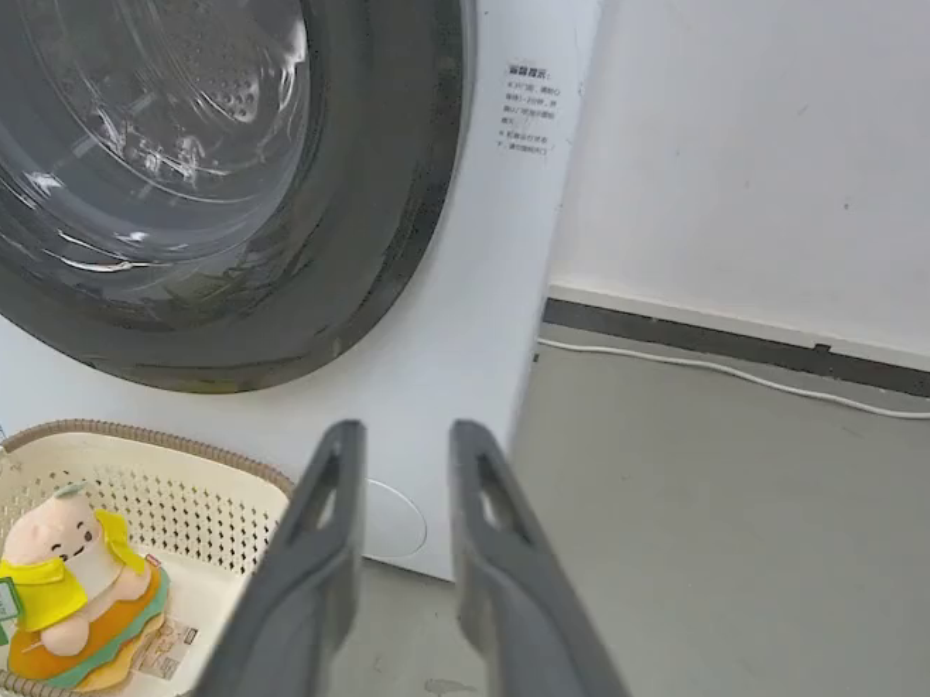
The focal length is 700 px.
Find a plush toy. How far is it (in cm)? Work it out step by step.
Pixel: (88, 581)
Edges: (3, 553), (143, 634)
Size in pixels = √((143 - 3)² + (634 - 553)²) = 162 px
True size ≈ 13.3 cm
Depth = focal length × true size / size in pixels = 700 × 13.3 / 162 = 57.5 cm
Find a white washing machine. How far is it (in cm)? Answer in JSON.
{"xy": [195, 112], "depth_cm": 49.6}
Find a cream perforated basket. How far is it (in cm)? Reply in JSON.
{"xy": [195, 496], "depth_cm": 65.3}
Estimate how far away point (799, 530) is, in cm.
78.0
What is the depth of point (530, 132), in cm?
39.4
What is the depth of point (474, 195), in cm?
42.7
